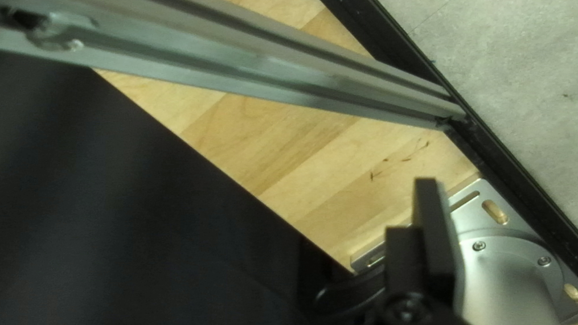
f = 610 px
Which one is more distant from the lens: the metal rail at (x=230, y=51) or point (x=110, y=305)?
point (x=110, y=305)
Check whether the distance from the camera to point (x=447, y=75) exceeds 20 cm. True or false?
true
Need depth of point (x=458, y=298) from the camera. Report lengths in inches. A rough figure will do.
approx. 4 in
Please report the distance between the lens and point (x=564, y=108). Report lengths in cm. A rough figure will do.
approx. 39 cm
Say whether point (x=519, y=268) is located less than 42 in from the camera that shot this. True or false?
true
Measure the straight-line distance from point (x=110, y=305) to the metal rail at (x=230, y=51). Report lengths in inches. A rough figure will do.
approx. 13 in
